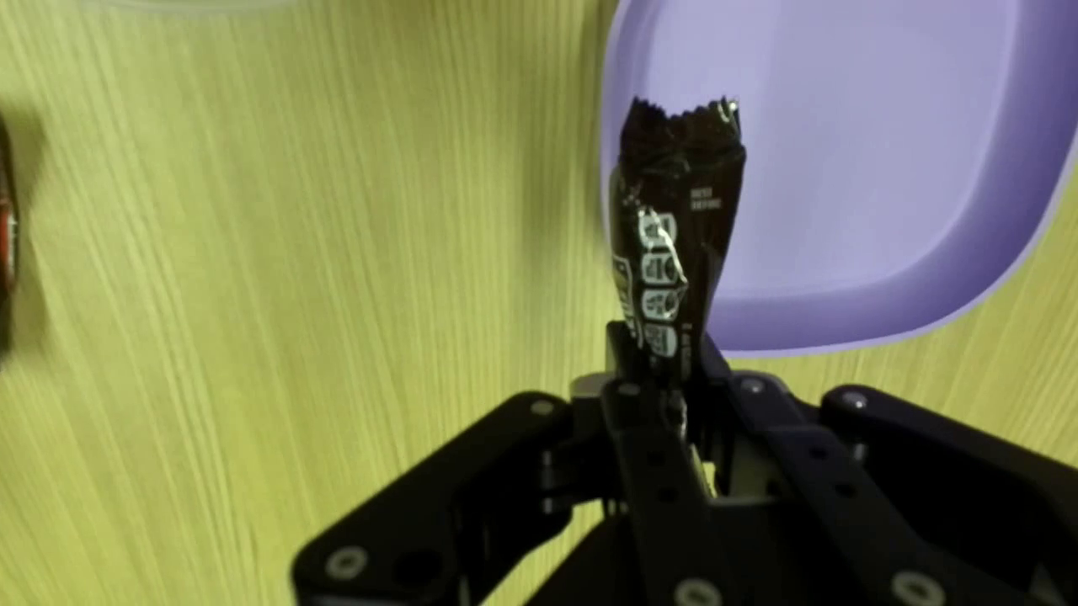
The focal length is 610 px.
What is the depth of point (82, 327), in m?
0.282
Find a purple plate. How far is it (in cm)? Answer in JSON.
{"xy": [907, 95], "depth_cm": 25.4}
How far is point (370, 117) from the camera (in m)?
0.247
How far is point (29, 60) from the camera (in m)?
0.230
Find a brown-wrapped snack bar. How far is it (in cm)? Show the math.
Position in the image: (675, 179)
Edges: (640, 346), (692, 111)
Size in pixels = √((692 - 640)² + (346 - 111)²) = 241 px
True size ≈ 5.3 cm
Depth = focal length · true size / size in pixels = 610 · 5.3 / 241 = 13.4 cm
